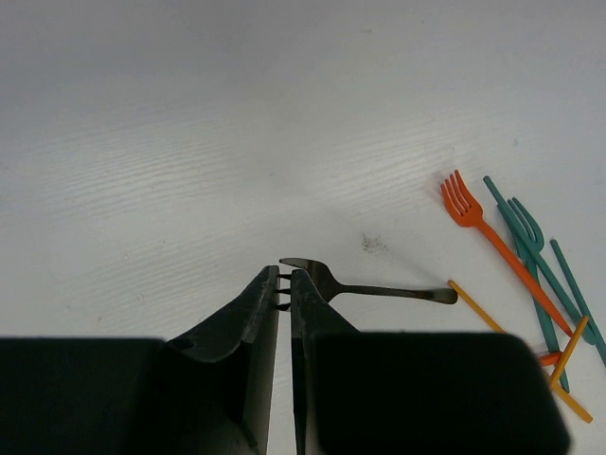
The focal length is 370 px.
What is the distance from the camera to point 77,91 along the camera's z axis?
0.763 ft

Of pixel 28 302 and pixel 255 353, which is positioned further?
pixel 28 302

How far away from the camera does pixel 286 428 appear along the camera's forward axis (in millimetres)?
276

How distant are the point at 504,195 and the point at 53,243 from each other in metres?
0.33

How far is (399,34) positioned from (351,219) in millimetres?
136

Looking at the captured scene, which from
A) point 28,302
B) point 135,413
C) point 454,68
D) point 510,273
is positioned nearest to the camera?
point 135,413

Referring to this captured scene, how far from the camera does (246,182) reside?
0.26 meters

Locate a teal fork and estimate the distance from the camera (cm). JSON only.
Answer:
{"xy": [528, 227], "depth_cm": 28.7}

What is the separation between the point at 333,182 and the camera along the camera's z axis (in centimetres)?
26.5

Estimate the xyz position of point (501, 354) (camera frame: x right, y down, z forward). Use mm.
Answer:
(18, 11, 33)

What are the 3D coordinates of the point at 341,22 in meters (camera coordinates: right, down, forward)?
(0.030, -0.147, 0.255)

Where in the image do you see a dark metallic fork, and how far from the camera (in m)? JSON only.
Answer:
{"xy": [388, 290], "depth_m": 0.279}

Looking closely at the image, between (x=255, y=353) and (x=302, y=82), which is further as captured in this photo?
(x=302, y=82)

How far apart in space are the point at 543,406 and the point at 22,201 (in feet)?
0.94

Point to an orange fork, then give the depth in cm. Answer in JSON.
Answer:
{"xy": [483, 224], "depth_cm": 28.1}

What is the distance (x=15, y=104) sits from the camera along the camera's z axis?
22.8cm

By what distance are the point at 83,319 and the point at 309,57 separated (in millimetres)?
235

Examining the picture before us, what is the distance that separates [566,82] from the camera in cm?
28.8

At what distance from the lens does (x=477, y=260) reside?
0.29 meters

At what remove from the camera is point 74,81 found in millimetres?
232
